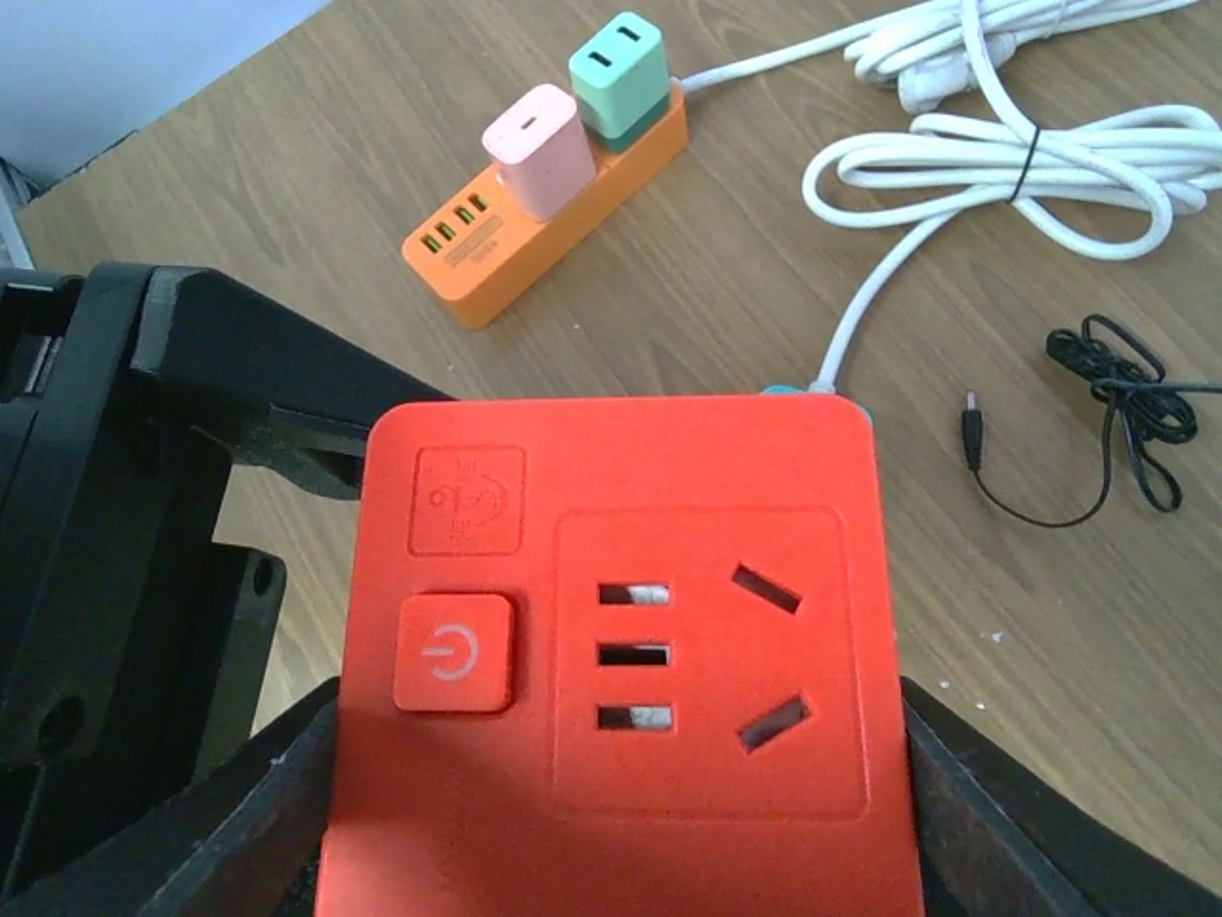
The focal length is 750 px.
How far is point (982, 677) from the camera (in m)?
0.297
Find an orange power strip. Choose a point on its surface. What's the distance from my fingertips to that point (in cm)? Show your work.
Where the fingertips would meet: at (617, 718), depth ≈ 9.6 cm
Orange power strip: at (621, 679), depth ≈ 7.8 cm
Ahead = object depth - fingertip depth = 7.8 - 9.6 = -1.8 cm
Right of the fingertips ≈ 0.0 cm
Down from the fingertips ≈ -1.0 cm
Straight-line distance = sqrt(ahead^2 + right^2 + down^2) = sqrt((-1.8)^2 + 0.0^2 + (-1.0)^2) = 2.1 cm
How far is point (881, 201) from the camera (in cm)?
36.6
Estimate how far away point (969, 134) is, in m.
0.333
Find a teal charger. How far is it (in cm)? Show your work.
Location: (621, 75)
Opposite edges: (588, 40), (658, 119)
Size in the image = sqrt((658 - 588)^2 + (119 - 40)^2) = 106 px
Real size ≈ 4.9 cm
Distance = focal length * real size / size in the image = 750 * 4.9 / 106 = 34.7 cm
